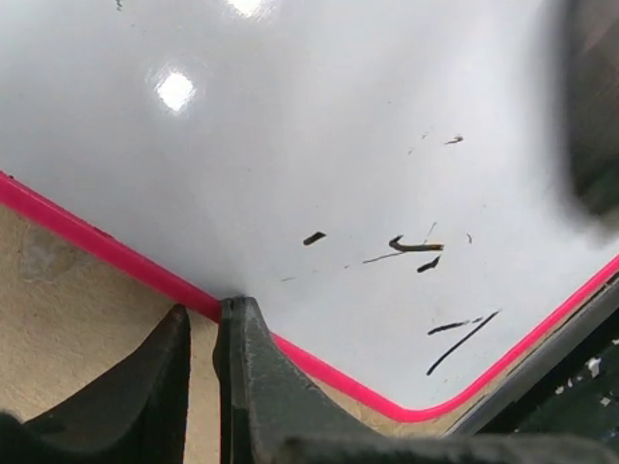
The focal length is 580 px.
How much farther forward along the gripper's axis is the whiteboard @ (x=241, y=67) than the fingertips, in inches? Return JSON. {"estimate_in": 0.7}
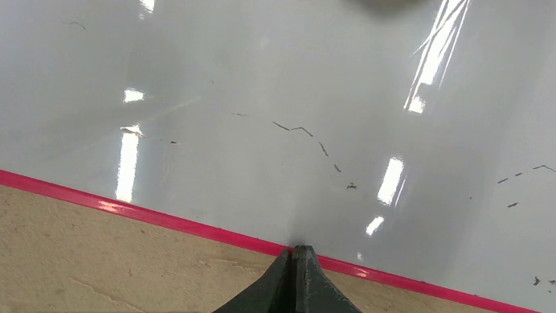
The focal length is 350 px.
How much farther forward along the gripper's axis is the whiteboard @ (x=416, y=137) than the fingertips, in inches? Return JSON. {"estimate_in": 1.2}
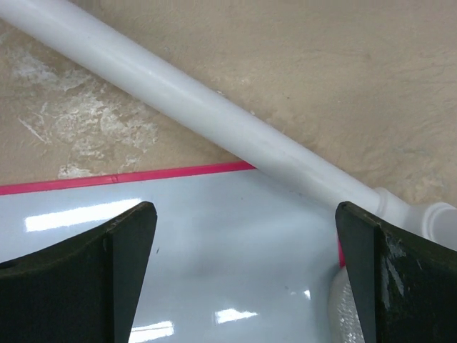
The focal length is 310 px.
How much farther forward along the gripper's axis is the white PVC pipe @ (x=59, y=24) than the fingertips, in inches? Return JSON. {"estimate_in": 3.0}
